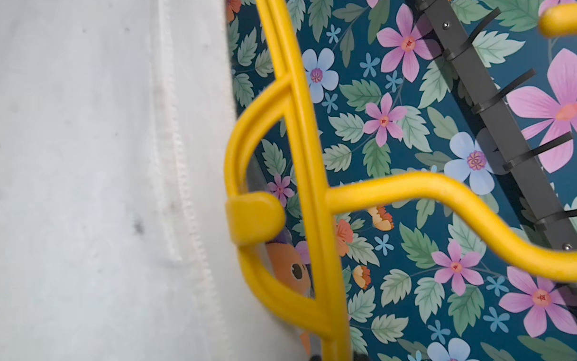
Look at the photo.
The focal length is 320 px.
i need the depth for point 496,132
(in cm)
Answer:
Roughly 35.4 centimetres from the viewpoint.
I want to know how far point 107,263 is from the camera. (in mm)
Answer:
It's 79 millimetres away.
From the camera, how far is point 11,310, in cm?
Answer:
Close to 7.8 centimetres.
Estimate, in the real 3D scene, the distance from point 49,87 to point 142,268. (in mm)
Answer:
The distance is about 45 millimetres.
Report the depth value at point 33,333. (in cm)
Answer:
It's about 7.8 centimetres away.
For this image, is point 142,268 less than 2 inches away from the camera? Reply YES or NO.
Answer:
NO
